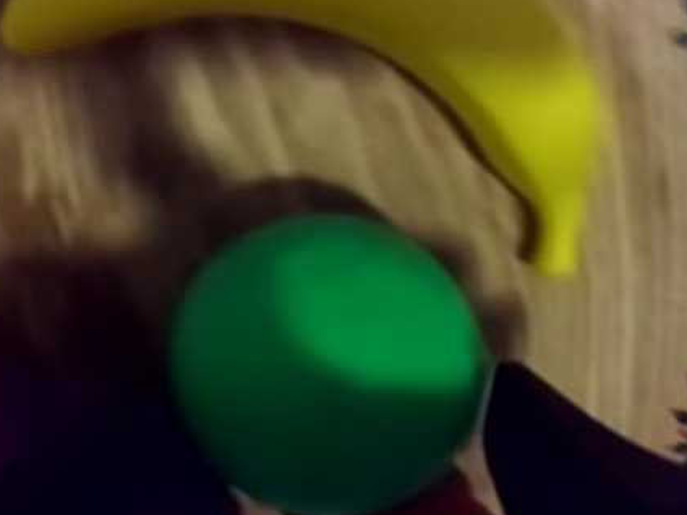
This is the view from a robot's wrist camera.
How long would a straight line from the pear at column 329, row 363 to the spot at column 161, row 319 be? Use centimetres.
approx. 7.1cm
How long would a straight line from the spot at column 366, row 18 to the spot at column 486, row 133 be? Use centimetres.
approx. 4.0cm
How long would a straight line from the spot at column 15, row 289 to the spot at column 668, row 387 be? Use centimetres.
approx. 20.7cm
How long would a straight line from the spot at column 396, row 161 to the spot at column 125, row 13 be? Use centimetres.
approx. 7.8cm
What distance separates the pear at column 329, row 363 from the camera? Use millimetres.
approx. 115mm
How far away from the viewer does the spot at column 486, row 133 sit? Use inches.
approx. 5.6in
